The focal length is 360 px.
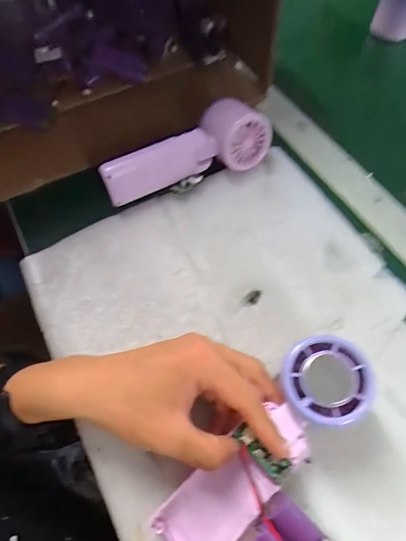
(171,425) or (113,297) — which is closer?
(171,425)

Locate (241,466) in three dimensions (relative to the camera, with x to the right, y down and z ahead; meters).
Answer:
(0.025, 0.127, 0.235)

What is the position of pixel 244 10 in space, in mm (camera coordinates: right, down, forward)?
(45, -283, 394)

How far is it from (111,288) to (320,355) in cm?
17.9

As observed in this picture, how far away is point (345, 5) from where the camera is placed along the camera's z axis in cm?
52.4

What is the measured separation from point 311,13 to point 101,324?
49.2cm

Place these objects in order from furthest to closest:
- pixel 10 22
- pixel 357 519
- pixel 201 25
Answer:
pixel 201 25 → pixel 10 22 → pixel 357 519

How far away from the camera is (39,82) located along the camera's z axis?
1.355 feet

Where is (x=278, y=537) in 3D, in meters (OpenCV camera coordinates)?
(0.043, 0.150, 0.203)

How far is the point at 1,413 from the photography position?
0.24 meters

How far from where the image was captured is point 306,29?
1.684 feet

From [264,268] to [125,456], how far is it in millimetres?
184

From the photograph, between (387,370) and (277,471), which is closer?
(277,471)

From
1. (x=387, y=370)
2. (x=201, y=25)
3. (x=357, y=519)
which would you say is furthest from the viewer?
(x=201, y=25)

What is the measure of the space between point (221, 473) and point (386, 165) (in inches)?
33.15

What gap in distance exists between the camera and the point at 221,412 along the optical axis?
252 millimetres

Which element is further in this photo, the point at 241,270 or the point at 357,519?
the point at 241,270

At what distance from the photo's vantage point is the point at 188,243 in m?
0.33

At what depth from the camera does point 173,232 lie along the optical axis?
0.34 meters

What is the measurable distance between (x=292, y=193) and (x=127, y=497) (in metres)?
0.29

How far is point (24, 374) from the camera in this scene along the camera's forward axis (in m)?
0.24

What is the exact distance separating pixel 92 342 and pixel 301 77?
568 mm

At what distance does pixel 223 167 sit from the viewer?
1.227 feet
